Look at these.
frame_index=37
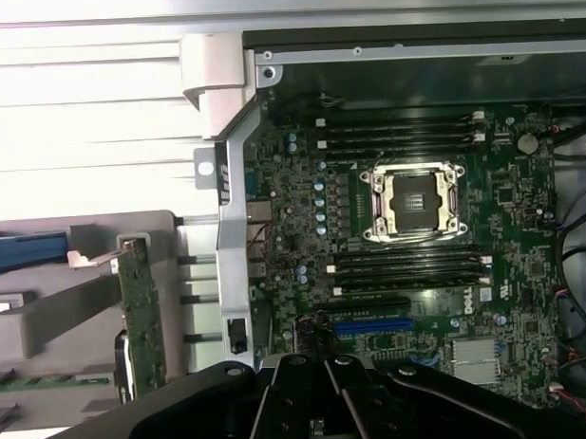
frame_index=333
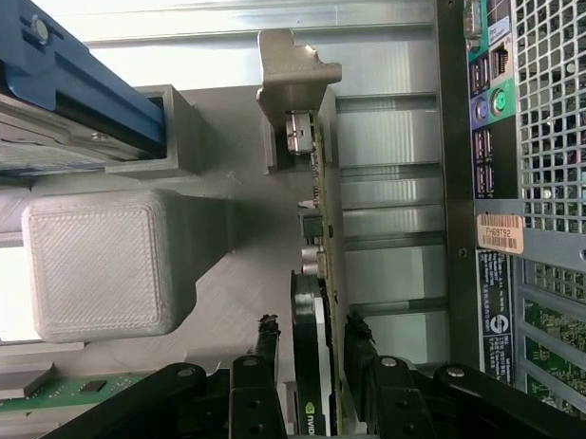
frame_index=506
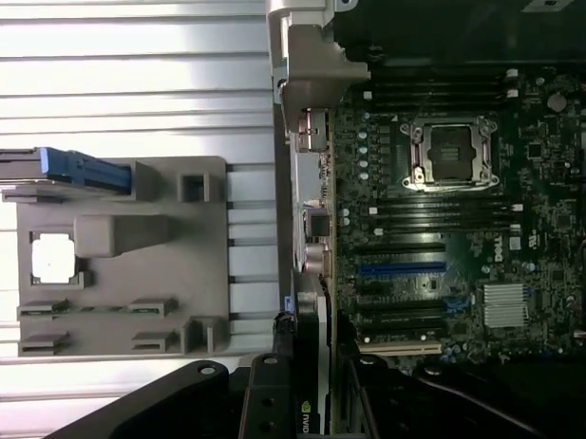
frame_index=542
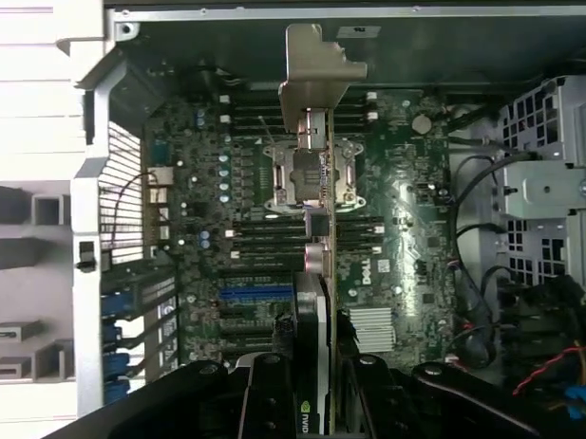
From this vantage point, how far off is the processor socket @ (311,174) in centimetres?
The estimated depth of the processor socket @ (311,174) from the camera is 38.4 cm.
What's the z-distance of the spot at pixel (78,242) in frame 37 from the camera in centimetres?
The spot at pixel (78,242) in frame 37 sits 33.5 cm from the camera.
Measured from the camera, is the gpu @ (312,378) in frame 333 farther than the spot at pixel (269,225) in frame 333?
No.
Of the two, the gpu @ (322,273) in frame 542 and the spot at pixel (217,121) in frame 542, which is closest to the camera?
Looking at the gpu @ (322,273) in frame 542 and the spot at pixel (217,121) in frame 542, what sits nearer the lens is the gpu @ (322,273) in frame 542.
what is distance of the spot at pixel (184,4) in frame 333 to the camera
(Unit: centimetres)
The distance from the camera to the spot at pixel (184,4) in frame 333 comes out to 20.9 cm.
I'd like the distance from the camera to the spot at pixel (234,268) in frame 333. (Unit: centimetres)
Relative to the camera, the spot at pixel (234,268) in frame 333 sits at a depth of 20.9 cm.
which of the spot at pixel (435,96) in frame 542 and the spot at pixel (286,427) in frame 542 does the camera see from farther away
Between the spot at pixel (435,96) in frame 542 and the spot at pixel (286,427) in frame 542, the more distant from the lens is the spot at pixel (435,96) in frame 542.
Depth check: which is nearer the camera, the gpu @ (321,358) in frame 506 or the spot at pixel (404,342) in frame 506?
In the depth comparison of the gpu @ (321,358) in frame 506 and the spot at pixel (404,342) in frame 506, the closer one is the gpu @ (321,358) in frame 506.
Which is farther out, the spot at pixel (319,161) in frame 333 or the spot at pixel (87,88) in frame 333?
Between the spot at pixel (319,161) in frame 333 and the spot at pixel (87,88) in frame 333, the object deeper in the scene is the spot at pixel (319,161) in frame 333.
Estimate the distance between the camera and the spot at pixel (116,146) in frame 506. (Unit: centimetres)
The depth of the spot at pixel (116,146) in frame 506 is 39.8 cm.
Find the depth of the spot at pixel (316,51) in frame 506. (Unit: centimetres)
The estimated depth of the spot at pixel (316,51) in frame 506 from the camera is 11.7 cm.
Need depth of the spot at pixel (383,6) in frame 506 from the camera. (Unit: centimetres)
The z-distance from the camera to the spot at pixel (383,6) in frame 506 is 25.3 cm.
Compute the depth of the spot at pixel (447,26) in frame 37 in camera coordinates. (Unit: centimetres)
Measured from the camera, the spot at pixel (447,26) in frame 37 is 20.7 cm away.
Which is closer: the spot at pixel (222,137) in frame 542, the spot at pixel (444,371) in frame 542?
Between the spot at pixel (222,137) in frame 542 and the spot at pixel (444,371) in frame 542, the one closer to the camera is the spot at pixel (444,371) in frame 542.
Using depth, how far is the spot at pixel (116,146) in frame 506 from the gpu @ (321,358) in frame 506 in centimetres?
The Euclidean distance from the spot at pixel (116,146) in frame 506 to the gpu @ (321,358) in frame 506 measures 35.5 cm.
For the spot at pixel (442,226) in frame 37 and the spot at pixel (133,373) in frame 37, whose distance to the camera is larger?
In terms of distance to the camera, between the spot at pixel (442,226) in frame 37 and the spot at pixel (133,373) in frame 37 the larger belongs to the spot at pixel (442,226) in frame 37.
